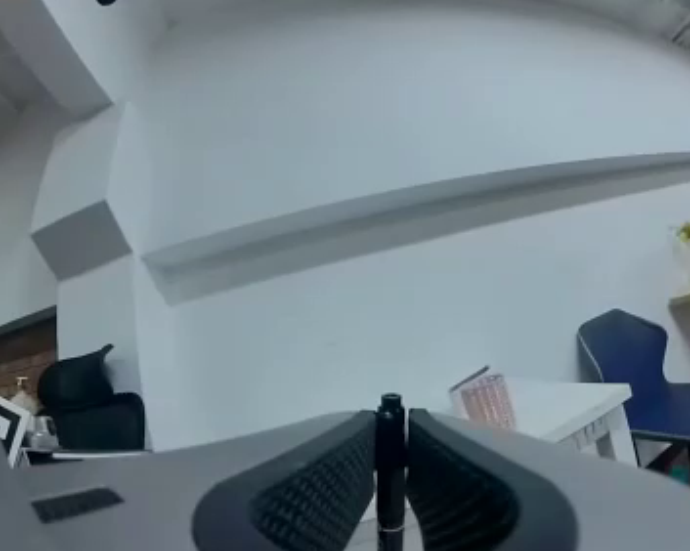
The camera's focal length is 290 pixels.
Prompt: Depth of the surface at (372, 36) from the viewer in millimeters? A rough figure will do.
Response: 1341

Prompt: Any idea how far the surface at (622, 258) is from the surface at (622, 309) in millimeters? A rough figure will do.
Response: 270

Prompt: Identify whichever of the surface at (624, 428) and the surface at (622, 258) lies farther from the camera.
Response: surface at (622, 258)

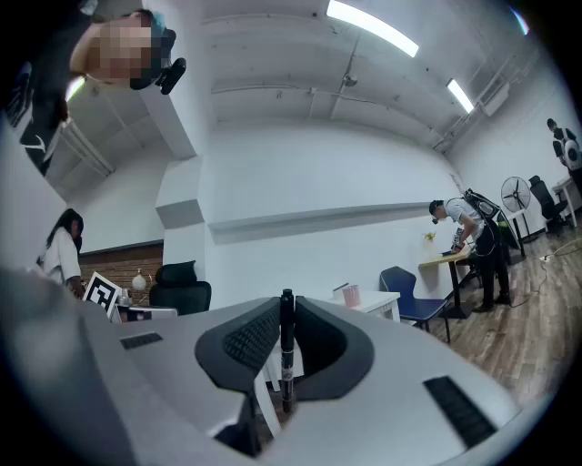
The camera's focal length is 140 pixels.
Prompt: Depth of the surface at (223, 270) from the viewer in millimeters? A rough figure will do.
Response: 1110

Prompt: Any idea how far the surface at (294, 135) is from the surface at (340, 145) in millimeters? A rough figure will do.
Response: 646

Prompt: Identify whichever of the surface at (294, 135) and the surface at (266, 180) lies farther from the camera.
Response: surface at (294, 135)

